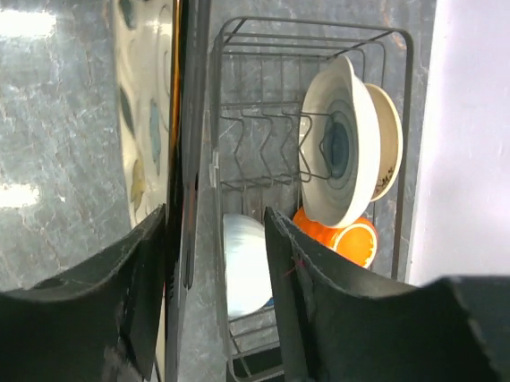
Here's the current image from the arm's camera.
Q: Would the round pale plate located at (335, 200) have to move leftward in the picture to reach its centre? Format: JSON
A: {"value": "yes"}
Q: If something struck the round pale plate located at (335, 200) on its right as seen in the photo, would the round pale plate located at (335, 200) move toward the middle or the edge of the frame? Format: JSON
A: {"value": "the middle"}
